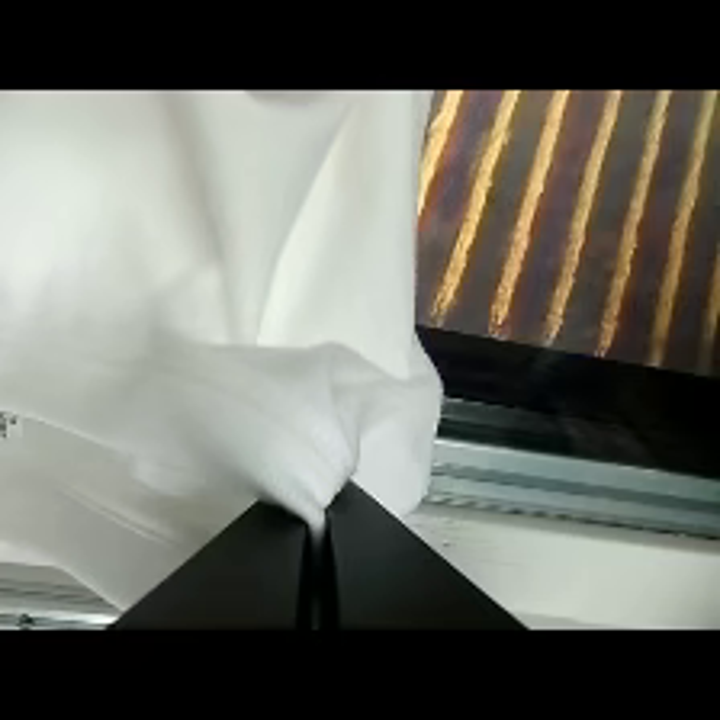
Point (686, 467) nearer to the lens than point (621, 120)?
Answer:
No.
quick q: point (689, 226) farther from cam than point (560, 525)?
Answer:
No.
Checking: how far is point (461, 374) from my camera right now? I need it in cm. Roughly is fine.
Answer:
38
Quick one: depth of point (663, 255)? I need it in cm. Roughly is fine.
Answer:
35
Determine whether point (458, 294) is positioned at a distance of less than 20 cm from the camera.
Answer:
No.
